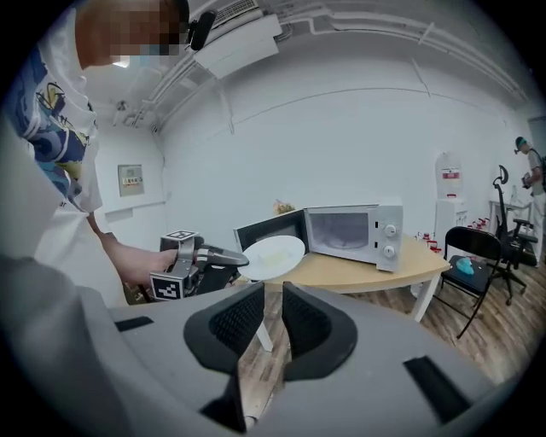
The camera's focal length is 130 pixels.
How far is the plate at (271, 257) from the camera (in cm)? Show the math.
Actual size ≈ 12.0 cm
Edges: (249, 264), (304, 248)
Size in pixels = √((304 − 249)² + (264 − 248)²) = 57 px
Distance = focal length × actual size ÷ size in pixels = 130 × 12.0 ÷ 57 = 27.4 cm
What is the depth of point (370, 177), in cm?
106.0
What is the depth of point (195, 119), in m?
1.644
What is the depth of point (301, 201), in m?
1.316
